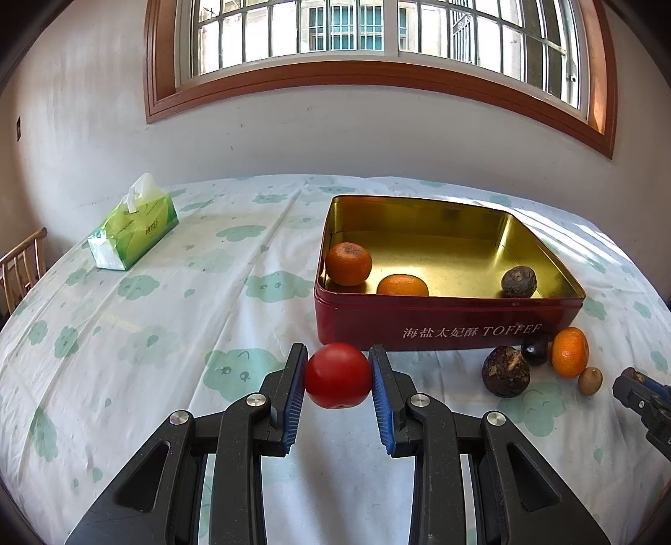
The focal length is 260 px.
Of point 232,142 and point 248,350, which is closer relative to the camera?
point 248,350

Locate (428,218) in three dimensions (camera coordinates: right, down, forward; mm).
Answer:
(112, -81, 297)

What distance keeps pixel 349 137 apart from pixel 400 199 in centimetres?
39.6

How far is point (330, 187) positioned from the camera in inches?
18.00

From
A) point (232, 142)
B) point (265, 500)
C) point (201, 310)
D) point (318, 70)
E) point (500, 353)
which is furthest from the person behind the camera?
point (232, 142)

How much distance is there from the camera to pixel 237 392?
15.0 centimetres

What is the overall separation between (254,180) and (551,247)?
0.582m

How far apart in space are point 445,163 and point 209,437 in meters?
0.699

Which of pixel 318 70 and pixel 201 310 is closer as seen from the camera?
pixel 201 310

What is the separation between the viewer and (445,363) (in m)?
0.168

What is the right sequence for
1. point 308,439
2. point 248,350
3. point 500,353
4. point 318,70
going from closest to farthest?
point 308,439 → point 500,353 → point 248,350 → point 318,70

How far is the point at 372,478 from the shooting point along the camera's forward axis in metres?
0.109

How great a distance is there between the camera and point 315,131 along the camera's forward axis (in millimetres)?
571

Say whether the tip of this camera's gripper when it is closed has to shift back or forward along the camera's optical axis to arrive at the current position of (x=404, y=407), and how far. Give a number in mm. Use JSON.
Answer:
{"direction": "back", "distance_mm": 54}

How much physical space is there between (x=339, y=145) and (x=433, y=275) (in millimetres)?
491

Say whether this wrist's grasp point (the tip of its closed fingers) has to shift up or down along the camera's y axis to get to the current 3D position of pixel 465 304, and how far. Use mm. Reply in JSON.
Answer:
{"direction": "up", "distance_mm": 22}

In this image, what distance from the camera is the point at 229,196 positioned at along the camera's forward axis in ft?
1.465

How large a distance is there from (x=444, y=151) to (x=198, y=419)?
0.694 meters

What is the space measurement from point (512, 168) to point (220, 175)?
2.749 feet

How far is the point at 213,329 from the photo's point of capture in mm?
192

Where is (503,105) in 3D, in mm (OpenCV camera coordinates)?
(418, -450, 430)

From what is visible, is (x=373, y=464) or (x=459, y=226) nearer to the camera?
(x=373, y=464)

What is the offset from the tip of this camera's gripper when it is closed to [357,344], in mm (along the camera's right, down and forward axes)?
(14, 7, 44)

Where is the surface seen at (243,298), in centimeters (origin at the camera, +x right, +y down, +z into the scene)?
(-8.5, 1.3, 22.1)

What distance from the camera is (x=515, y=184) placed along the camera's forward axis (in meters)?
0.558

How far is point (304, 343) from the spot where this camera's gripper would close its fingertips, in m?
0.059

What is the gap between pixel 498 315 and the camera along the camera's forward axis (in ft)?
0.503
